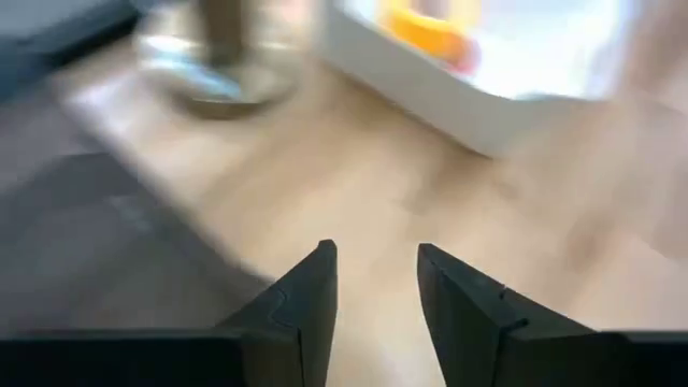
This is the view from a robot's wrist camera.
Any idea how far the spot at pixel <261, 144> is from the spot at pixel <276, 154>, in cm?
roughly 1.4 cm

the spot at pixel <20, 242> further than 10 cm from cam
yes

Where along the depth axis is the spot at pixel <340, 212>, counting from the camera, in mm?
roughly 251 mm

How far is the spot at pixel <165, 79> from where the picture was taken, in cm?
roughly 25.9 cm

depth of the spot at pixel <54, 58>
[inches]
roughly 10.5 in

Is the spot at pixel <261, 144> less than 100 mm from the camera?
no

